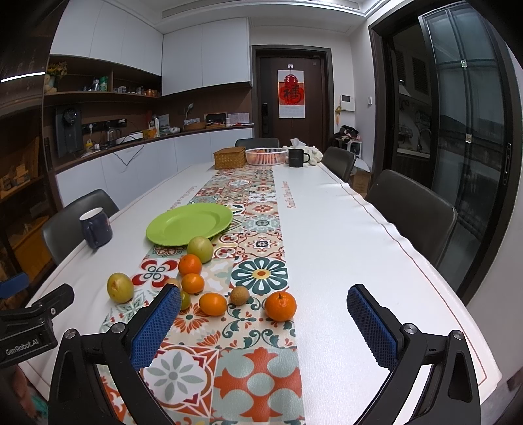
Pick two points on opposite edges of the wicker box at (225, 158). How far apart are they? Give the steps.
Actual size ≈ 17.2 cm
Endpoints: (214, 159), (245, 157)
Size in the image = √((245 − 214)² + (159 − 157)²) = 31 px
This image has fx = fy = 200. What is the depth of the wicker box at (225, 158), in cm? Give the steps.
Distance from the camera = focal length × actual size ÷ size in the image = 200 × 17.2 ÷ 31 = 111.0 cm
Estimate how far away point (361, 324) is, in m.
0.087
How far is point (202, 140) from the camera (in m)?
2.009
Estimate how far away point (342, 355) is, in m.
0.187
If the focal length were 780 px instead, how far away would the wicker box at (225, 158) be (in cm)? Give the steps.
Distance from the camera = focal length × actual size ÷ size in the image = 780 × 17.2 ÷ 31 = 432.8 cm
